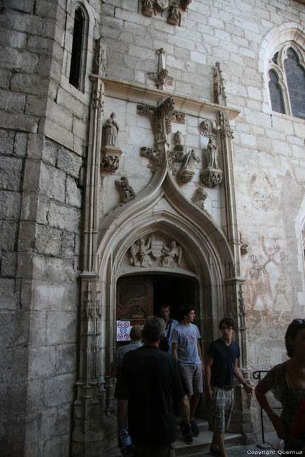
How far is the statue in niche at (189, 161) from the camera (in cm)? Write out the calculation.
Edge pixels: (192, 148), (192, 170)
Actual size ~ 34.8 cm
Size in pixels = 170 - 148 = 22 px
Focal length ~ 340 px
Depth = focal length * actual size / size in pixels = 340 * 34.8 / 22 = 537.8 cm
